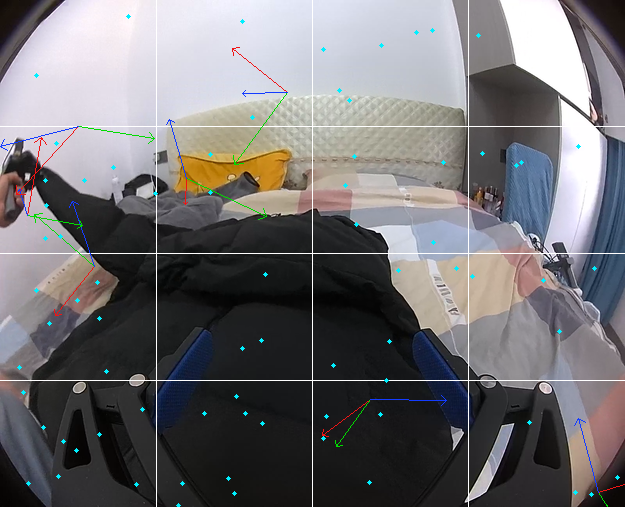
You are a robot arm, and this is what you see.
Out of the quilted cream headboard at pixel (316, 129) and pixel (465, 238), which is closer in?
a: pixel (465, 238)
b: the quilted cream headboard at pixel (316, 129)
a
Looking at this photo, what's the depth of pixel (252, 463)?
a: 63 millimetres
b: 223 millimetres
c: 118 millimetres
c
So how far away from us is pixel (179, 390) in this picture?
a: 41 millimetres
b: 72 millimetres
b
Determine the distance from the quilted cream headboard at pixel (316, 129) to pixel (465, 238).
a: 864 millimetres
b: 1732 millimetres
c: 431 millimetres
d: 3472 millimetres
a
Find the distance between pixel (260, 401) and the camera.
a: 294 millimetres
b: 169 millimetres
b
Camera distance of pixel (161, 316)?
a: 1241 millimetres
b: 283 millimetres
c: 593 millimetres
b
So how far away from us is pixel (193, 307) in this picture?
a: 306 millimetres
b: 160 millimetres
a
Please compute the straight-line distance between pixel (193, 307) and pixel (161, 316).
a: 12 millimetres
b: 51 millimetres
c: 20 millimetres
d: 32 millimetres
b
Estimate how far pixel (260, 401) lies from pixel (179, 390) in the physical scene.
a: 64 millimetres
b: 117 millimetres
b
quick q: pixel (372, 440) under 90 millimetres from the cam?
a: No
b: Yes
a
